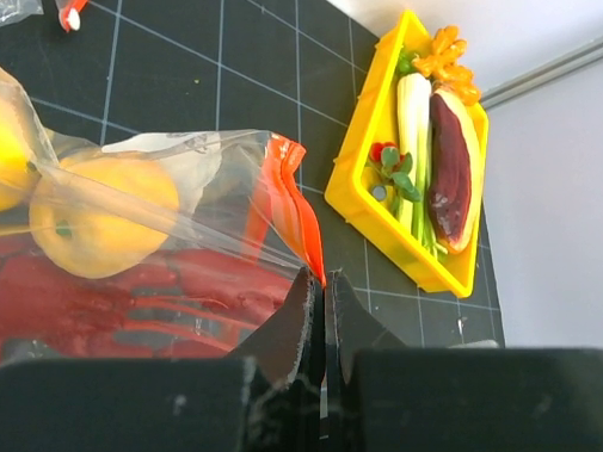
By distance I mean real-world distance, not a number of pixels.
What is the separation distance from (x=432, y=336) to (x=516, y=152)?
44.4cm

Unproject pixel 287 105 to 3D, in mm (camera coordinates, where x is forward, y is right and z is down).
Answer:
(542, -16, -139)

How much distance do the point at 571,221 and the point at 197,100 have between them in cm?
64.9

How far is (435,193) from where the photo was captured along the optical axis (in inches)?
24.70

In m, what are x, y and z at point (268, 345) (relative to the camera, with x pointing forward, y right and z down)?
(0.089, -0.006, 0.023)

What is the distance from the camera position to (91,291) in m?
0.237

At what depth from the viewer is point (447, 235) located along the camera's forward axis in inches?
24.32

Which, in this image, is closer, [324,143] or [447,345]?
[324,143]

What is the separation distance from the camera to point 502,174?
87.9cm

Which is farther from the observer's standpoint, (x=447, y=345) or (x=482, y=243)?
(x=482, y=243)

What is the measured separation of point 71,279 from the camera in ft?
0.770

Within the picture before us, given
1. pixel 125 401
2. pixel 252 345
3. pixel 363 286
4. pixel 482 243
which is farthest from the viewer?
pixel 482 243

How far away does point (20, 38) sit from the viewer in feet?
1.181

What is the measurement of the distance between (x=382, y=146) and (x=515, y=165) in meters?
0.386

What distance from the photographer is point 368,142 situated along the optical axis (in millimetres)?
524

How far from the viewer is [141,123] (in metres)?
0.410

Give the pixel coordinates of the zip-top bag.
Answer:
(190, 212)

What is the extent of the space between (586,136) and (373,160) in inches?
17.10
